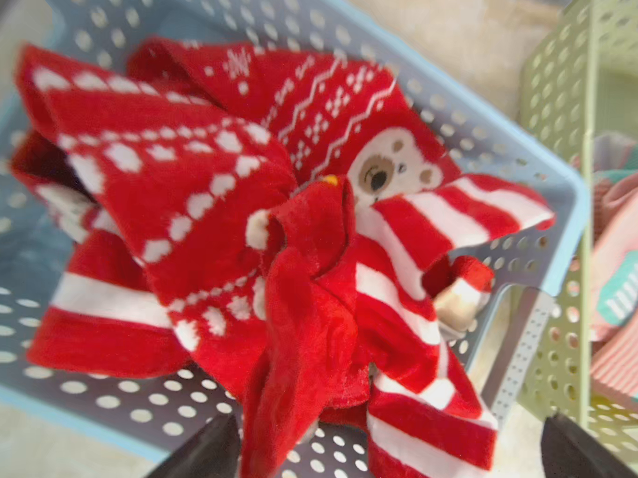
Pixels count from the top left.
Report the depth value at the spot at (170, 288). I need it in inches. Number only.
5.4
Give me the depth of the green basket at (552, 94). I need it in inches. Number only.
7.6
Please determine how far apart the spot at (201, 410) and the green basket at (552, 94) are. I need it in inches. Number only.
11.2
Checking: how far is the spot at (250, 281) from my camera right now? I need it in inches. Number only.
5.9
